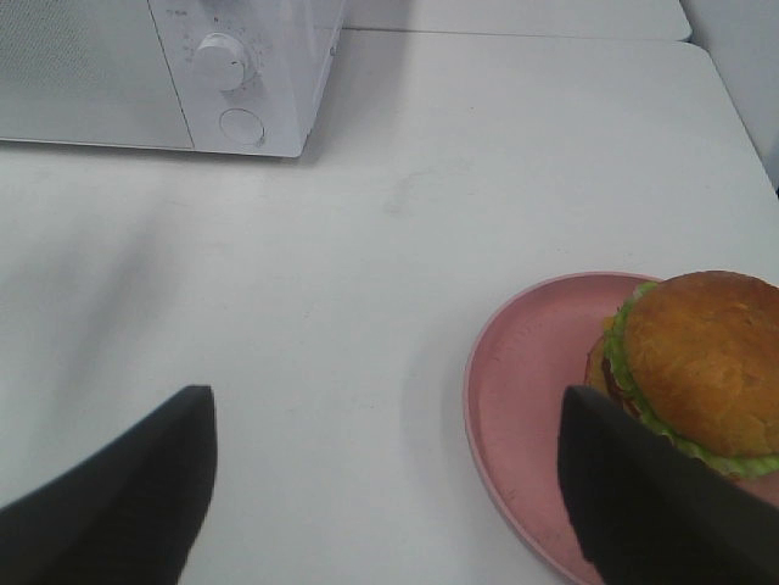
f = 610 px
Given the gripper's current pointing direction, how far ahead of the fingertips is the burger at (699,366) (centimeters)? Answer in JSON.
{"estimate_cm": 19.0}
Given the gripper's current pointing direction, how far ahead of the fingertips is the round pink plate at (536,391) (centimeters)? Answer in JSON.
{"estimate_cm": 22.6}
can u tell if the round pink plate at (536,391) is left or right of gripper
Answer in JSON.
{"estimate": "right"}
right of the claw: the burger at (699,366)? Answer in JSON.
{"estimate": true}
